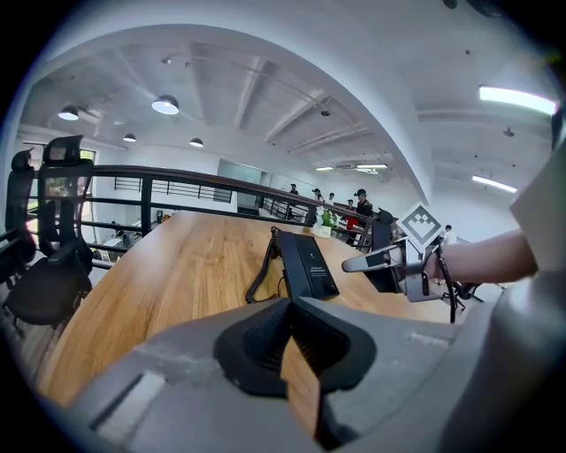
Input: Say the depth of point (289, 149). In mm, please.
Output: 5642 mm
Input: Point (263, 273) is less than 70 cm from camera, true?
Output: yes
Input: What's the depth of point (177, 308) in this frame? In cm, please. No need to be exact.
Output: 17 cm
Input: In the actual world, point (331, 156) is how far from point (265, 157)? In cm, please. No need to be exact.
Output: 291 cm
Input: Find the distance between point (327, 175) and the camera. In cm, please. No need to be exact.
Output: 646 cm
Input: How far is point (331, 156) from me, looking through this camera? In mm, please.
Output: 5198 mm
